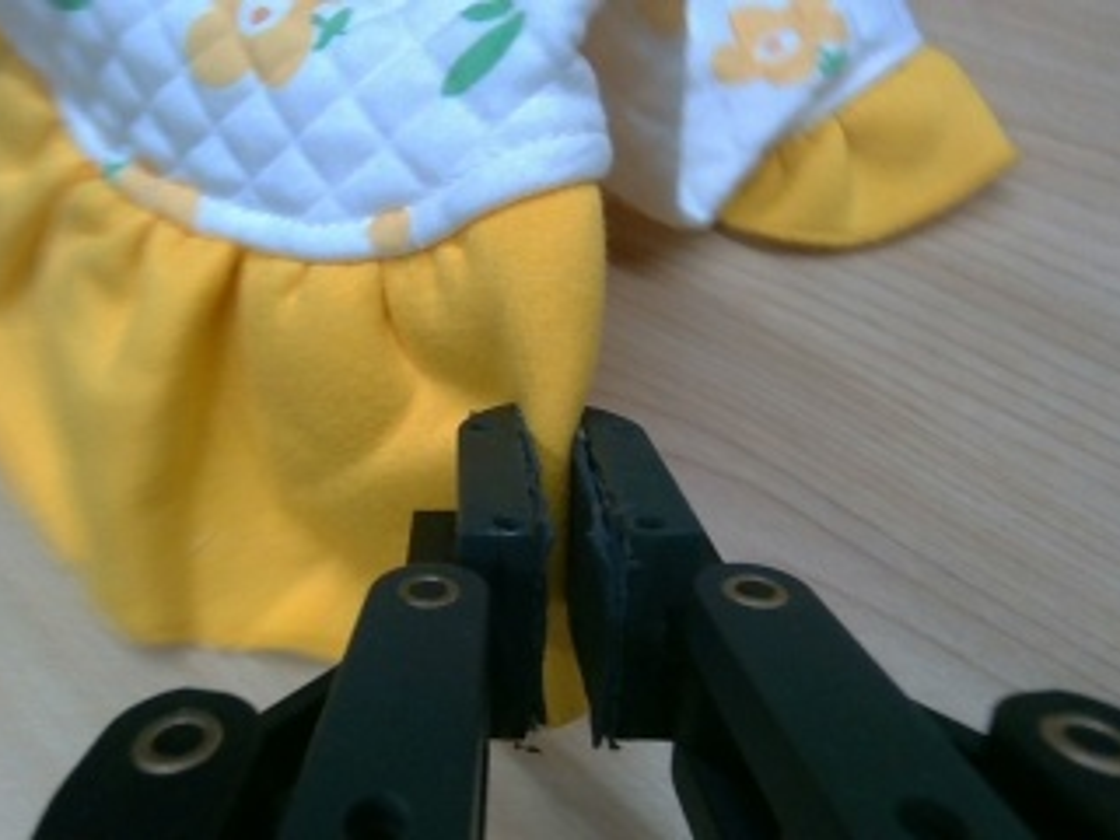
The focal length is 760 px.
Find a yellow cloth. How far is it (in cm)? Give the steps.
Location: (883, 166)
Edge pixels: (770, 240), (983, 98)
Apparent size = √((983 - 770)² + (240 - 98)²) = 256 px
Real size ≈ 5.4 cm
Depth = focal length · real size / apparent size = 760 · 5.4 / 256 = 16.0 cm
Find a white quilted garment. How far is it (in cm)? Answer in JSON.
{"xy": [327, 127], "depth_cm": 12.3}
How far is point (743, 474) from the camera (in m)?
0.14
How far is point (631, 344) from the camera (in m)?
0.16
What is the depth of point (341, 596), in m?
0.12
